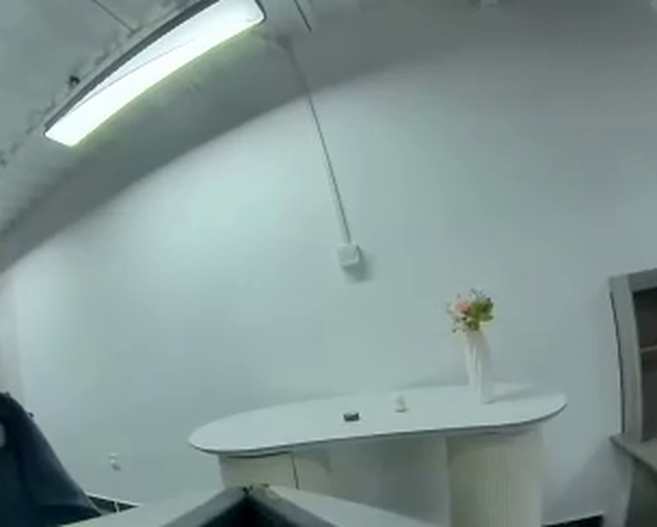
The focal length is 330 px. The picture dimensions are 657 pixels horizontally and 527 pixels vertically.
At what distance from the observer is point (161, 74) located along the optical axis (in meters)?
1.243

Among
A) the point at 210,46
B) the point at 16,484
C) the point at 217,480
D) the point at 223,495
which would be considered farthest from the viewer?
the point at 217,480

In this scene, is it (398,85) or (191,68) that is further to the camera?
(191,68)

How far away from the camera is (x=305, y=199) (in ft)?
4.989

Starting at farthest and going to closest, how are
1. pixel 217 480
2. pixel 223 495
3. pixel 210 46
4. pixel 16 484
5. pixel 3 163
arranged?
pixel 3 163
pixel 217 480
pixel 210 46
pixel 16 484
pixel 223 495

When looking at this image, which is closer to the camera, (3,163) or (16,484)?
(16,484)

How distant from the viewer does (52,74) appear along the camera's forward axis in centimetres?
128.9

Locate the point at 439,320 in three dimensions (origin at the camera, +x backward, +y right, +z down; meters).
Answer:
(-1.301, 0.443, 0.214)

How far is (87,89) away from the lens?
115.3 cm

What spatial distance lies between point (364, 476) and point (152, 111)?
238.6 cm

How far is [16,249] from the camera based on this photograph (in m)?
2.195

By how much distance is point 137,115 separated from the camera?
6.106ft

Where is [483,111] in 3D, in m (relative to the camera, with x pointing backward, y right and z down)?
(-1.390, 0.670, -0.655)

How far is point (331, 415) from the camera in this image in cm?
103.6

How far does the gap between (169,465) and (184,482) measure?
13.7 centimetres

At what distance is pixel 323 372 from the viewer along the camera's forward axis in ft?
4.486

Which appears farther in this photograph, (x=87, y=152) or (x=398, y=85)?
(x=87, y=152)

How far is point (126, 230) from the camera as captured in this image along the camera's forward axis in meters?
1.790

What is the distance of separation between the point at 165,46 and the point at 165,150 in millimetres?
783

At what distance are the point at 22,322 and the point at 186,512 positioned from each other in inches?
128.09

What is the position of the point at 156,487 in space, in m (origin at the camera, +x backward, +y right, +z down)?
(-1.458, -0.972, 1.315)

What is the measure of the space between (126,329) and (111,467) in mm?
991

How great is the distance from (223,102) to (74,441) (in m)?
2.543
